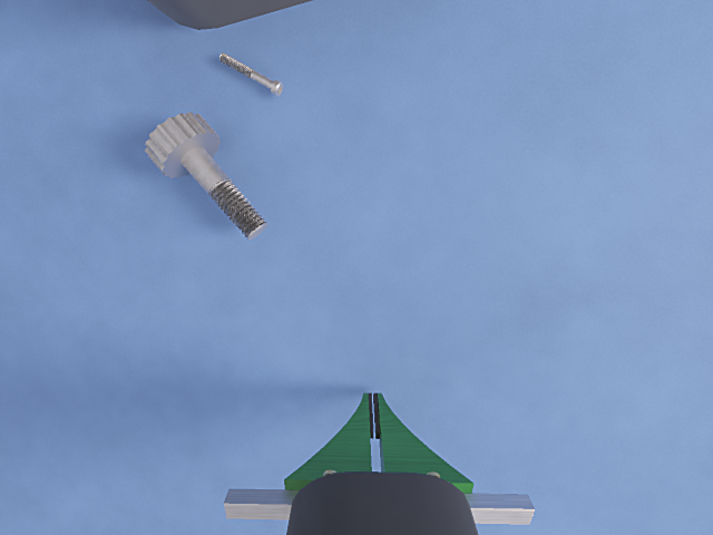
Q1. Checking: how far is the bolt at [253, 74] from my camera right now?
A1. Approximately 14.1 cm.

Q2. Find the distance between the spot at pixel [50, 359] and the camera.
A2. About 19.3 cm from the camera.

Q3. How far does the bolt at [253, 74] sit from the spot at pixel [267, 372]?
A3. About 14.6 cm, straight-line.

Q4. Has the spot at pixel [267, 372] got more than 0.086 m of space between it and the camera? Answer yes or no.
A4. yes

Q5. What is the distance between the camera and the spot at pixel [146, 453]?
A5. The spot at pixel [146, 453] sits about 19.9 cm away.

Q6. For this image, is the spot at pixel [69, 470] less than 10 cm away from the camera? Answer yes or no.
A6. no

